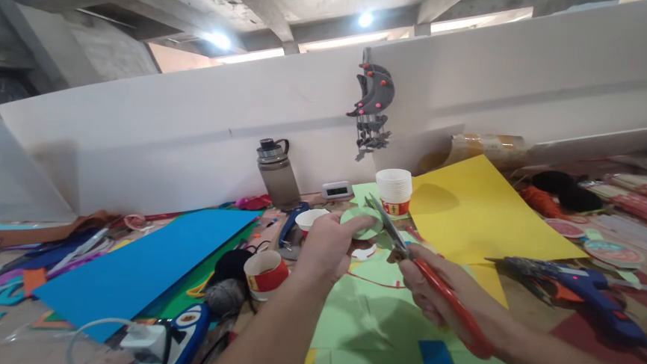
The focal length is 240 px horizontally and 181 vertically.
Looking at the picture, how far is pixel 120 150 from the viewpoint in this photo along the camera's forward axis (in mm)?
655

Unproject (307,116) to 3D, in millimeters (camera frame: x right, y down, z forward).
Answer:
(-41, -229, 598)

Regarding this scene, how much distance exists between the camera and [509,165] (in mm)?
589

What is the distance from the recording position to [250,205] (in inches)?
26.86

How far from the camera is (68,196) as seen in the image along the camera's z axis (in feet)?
2.379

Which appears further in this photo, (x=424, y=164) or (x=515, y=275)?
(x=424, y=164)

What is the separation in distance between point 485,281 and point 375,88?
17.63 inches

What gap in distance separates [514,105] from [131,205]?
1101mm

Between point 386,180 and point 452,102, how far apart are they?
0.959 feet

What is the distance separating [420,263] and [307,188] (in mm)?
480

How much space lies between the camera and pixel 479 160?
18.89 inches

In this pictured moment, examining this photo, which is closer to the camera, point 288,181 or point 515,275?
point 515,275

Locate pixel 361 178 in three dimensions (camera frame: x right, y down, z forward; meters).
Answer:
(0.108, -0.017, 0.689)

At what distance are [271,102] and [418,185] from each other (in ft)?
1.501

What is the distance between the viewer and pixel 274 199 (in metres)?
0.672

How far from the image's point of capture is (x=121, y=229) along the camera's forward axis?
67.8 centimetres

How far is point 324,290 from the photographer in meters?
0.272

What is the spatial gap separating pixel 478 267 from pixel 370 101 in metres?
0.416

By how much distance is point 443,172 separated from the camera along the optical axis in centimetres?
52.2

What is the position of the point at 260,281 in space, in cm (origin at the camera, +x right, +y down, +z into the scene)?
(-9.2, 18.8, 37.2)
